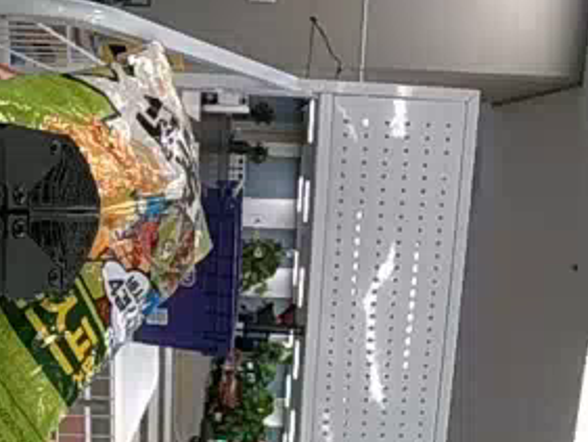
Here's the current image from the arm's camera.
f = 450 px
**Question:** Distance from camera to the spot at (220, 221) minus distance to the spot at (57, 13): what is it?
**Answer:** Around 1.12 m deeper.

**Question:** How far is it from the spot at (478, 74) over to the spot at (220, 221)?
**Answer:** 1.57 m or so.

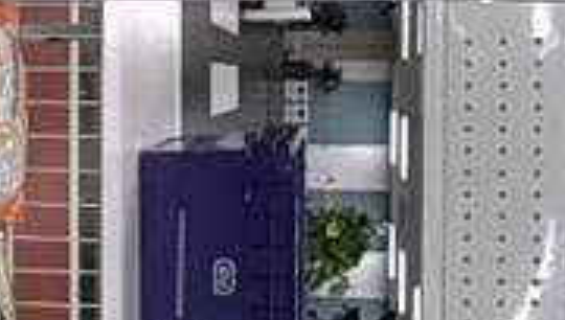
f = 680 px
**Question:** Distance from camera to the spot at (246, 205) minus distance to the spot at (532, 105): what is it?
**Answer:** Around 0.87 m deeper.

**Question:** How far is it from the spot at (532, 105) over to the spot at (456, 287)?
**Answer:** 0.14 m or so.

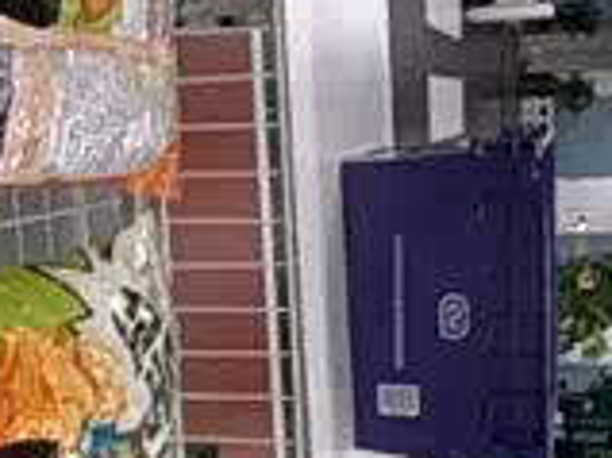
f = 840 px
**Question:** Distance from camera to the spot at (610, 271) minus distance to the spot at (486, 186): what is it?
**Answer:** Around 7.36 m deeper.

**Question:** How far is it from the spot at (82, 371) over to the spot at (610, 271)?
**Answer:** 8.91 m or so.

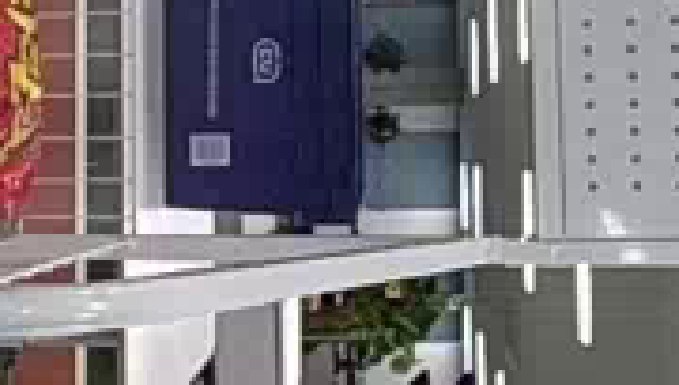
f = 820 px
**Question:** Distance from camera to the spot at (186, 213) minus distance to the spot at (650, 156): what is it?
**Answer:** Around 0.99 m deeper.

**Question:** How far is it from the spot at (665, 186) over to the spot at (73, 322)?
**Answer:** 0.35 m or so.

